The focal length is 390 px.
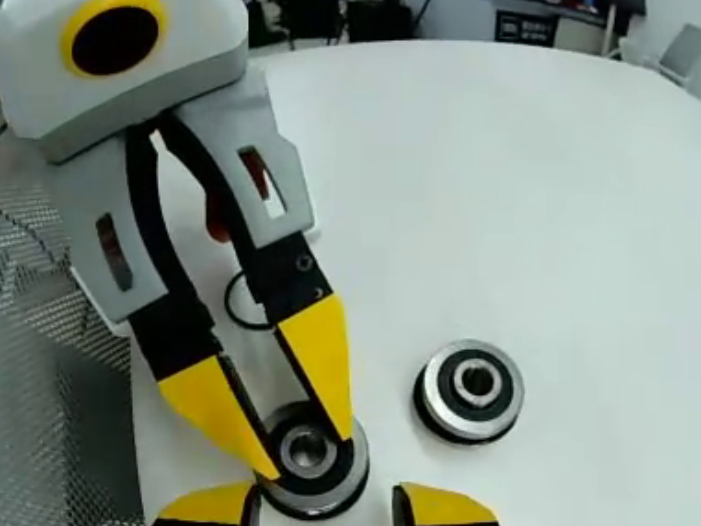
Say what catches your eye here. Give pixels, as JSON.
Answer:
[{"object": "rubber ring", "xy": [359, 468]}]

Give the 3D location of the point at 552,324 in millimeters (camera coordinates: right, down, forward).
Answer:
(104, 30, 179)

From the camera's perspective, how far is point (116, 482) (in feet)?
0.442

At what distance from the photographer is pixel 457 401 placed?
0.448ft

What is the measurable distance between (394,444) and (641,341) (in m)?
0.149

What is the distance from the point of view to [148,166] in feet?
0.415

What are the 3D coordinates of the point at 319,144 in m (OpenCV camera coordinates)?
(-0.023, -0.093, 0.294)

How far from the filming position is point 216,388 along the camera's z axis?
0.356 feet

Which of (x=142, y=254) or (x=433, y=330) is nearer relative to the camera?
(x=142, y=254)

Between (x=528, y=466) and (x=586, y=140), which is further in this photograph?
(x=586, y=140)

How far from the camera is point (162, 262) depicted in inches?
4.54

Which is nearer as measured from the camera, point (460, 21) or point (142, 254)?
point (142, 254)

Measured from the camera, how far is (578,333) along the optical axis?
17.4cm

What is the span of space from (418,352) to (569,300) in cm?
9.3

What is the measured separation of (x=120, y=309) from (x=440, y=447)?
128mm

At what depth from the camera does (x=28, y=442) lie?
114 millimetres

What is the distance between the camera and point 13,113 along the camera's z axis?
0.067 m

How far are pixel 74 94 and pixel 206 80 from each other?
0.040 meters
